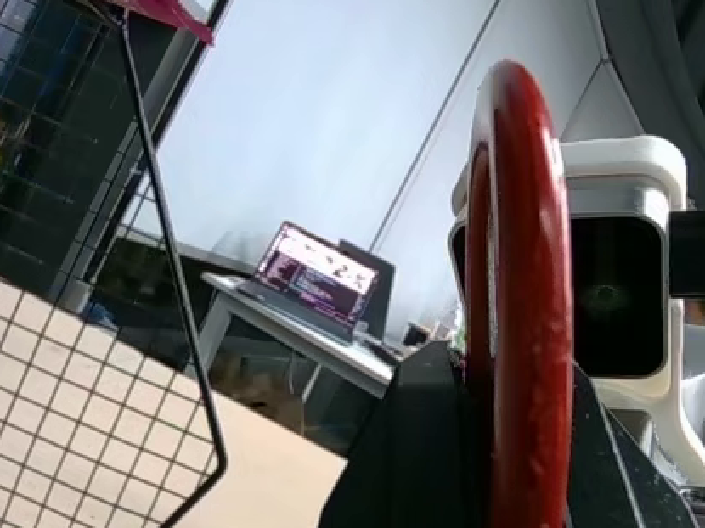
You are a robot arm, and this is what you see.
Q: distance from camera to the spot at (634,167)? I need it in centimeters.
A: Roughly 12.4 centimeters.
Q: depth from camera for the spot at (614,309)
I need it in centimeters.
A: Roughly 13.1 centimeters.
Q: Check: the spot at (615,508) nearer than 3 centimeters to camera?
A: No.
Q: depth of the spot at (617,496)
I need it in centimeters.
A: Roughly 6.0 centimeters.
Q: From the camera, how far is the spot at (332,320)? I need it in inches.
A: Roughly 56.6 inches.
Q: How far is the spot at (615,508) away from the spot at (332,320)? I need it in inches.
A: Roughly 54.5 inches.
